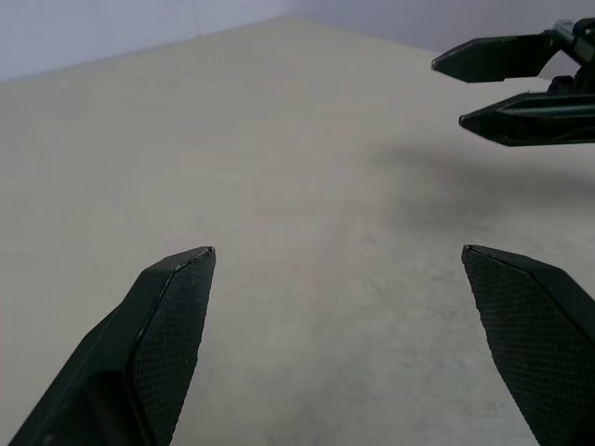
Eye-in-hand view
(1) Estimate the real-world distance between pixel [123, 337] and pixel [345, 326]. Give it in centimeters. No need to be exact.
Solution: Around 14 centimeters
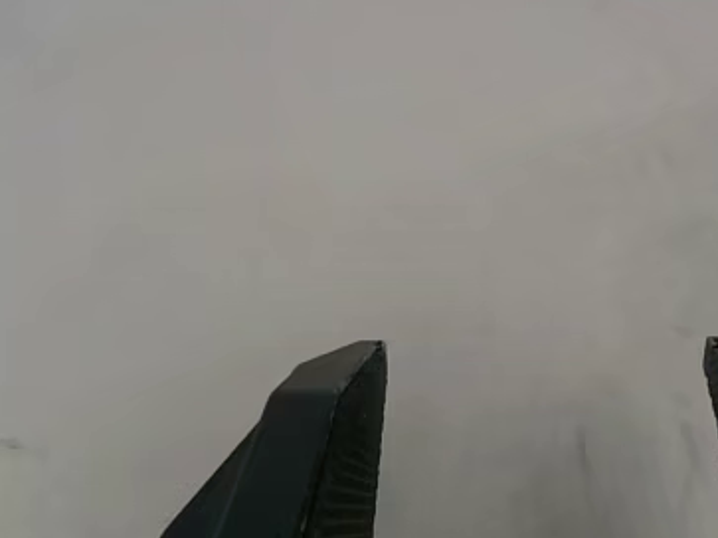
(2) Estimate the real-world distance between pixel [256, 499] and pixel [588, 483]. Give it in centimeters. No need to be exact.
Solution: Around 8 centimeters
